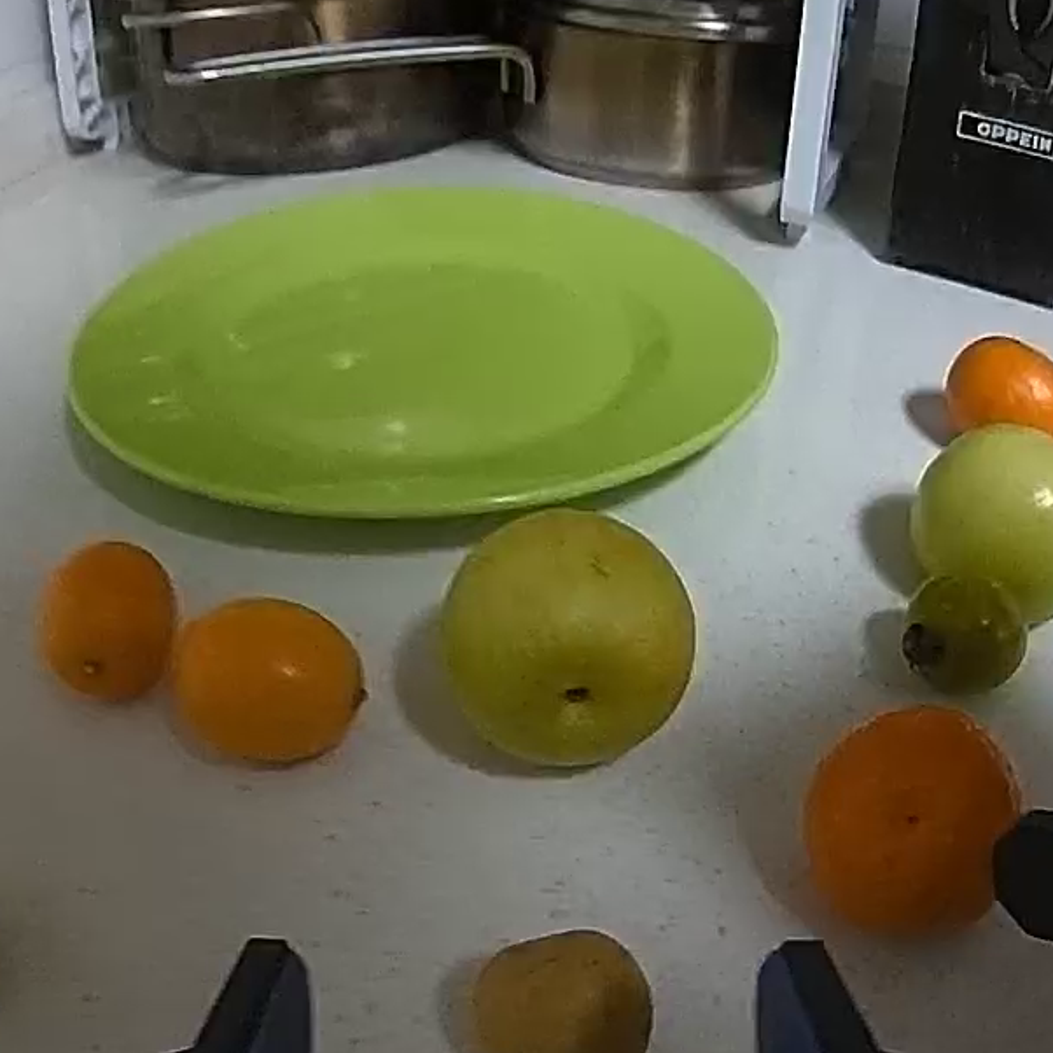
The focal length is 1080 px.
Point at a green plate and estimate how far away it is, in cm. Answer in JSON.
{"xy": [392, 350], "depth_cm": 33.0}
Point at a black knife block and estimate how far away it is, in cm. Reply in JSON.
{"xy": [996, 168], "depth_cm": 36.8}
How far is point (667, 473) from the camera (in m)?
0.292
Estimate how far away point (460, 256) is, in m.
0.381
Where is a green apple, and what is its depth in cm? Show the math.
Pixel: (567, 634)
Edges: (511, 523), (625, 751)
Span in the image = sqrt((625 - 511)^2 + (751 - 523)^2) = 255 px
Actual span ≈ 4.8 cm
Depth = focal length * actual span / span in the image = 1080 * 4.8 / 255 = 20.3 cm
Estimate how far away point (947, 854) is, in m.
0.168
